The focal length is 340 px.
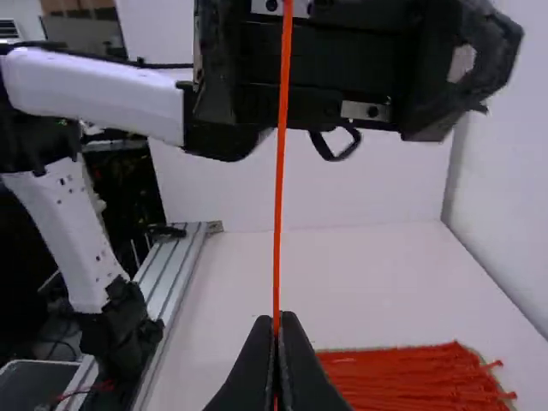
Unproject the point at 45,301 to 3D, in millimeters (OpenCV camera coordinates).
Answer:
(-1203, 484, 1743)

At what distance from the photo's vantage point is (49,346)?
60.68 inches

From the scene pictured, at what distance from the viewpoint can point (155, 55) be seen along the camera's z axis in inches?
29.56

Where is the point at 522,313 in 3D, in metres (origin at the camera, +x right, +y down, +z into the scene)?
(0.481, 0.203, 0.645)

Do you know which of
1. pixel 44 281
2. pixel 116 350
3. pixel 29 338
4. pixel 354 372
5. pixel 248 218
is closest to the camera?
pixel 116 350

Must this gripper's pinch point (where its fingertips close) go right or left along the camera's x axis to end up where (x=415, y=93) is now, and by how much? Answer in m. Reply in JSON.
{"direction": "right", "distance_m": 0.064}

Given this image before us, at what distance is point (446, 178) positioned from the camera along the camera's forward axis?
34.90 inches

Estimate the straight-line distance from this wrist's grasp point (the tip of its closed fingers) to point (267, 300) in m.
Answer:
0.622

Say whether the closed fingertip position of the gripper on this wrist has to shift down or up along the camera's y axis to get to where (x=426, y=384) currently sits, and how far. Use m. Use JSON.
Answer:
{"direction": "down", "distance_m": 0.227}

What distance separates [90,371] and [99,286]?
0.195 meters

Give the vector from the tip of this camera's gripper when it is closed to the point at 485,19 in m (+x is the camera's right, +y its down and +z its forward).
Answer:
(0.070, -0.099, 0.017)

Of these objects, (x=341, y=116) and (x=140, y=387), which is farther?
(x=140, y=387)

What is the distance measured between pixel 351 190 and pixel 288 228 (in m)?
0.201

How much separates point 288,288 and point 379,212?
0.366 meters

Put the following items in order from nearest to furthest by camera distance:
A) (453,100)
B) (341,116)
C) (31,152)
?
(453,100) < (341,116) < (31,152)

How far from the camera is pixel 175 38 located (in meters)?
0.734

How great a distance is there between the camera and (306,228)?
95.1cm

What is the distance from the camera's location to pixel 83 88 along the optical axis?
28.3 centimetres

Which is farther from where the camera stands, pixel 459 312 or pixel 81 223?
pixel 459 312

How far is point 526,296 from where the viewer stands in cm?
64.1

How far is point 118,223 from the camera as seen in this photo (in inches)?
76.67

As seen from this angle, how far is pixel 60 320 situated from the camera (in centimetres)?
168.5

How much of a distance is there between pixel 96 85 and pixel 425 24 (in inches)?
10.03

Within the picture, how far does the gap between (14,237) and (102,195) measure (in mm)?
475

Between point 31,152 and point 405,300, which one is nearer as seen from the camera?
point 31,152

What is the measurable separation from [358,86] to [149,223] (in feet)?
6.037

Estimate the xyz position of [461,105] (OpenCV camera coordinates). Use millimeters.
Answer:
(71, -39, 126)
